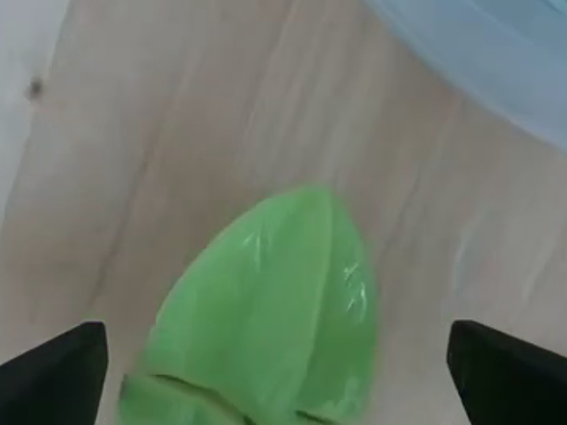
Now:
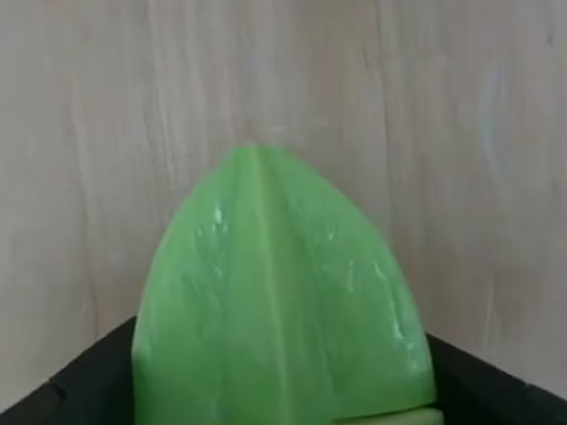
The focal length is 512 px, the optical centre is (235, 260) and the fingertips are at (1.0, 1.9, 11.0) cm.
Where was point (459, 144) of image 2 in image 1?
[441, 248]
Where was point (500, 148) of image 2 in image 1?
[464, 264]
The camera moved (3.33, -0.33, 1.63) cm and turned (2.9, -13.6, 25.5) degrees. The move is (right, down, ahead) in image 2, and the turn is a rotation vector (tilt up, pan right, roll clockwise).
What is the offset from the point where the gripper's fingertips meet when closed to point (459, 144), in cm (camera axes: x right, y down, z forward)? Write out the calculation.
In image 1: (441, 248)
Lens distortion: small
With the camera's turn undone = (441, 248) rotated by (-2.9, 13.6, -25.5) degrees = (570, 146)
Shift in x = 570 − 459 = 111 px
Pixels from centre = 570 − 235 = 335 px
Depth = (focal length × move right − pixels from centre × move ahead) ÷ shift = (512 × 3.33 − 335 × 1.63) ÷ 111 = (1704.96 − 546.05) ÷ 111 = 1158.91 ÷ 111 = 10.4 cm
Right of the camera = (x − centre x) × depth ÷ focal length = (459 − 235) × 10.4 ÷ 512 = 4.5 cm
Down from the camera = (y − centre y) × depth ÷ focal length = (144 − 260) × 10.4 ÷ 512 = -2.4 cm
Offset = (right, down, depth) − fingertips = (4.5, -2.4, 10.4) − (1.0, 1.9, 11.0) = (3.5, -4.3, -0.6) cm
Between the fingers? no
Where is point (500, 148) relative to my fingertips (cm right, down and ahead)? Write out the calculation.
In image 1: (464, 264)
Lens distortion: small
With the camera's turn undone = (464, 264) rotated by (-2.9, 13.6, -25.5) degrees = (606, 149)
Shift in x = 606 − 500 = 106 px
Pixels from centre = 606 − 235 = 371 px
Depth = (focal length × move right − pixels from centre × move ahead) ÷ shift = (512 × 3.33 − 371 × 1.63) ÷ 106 = (1704.96 − 604.73) ÷ 106 = 1100.23 ÷ 106 = 10.4 cm
Right of the camera = (x − centre x) × depth ÷ focal length = (500 − 235) × 10.4 ÷ 512 = 5.4 cm
Down from the camera = (y − centre y) × depth ÷ focal length = (148 − 260) × 10.4 ÷ 512 = -2.3 cm
Offset = (right, down, depth) − fingertips = (5.4, -2.3, 10.4) − (1.0, 1.9, 11.0) = (4.4, -4.2, -0.6) cm
Between the fingers? no
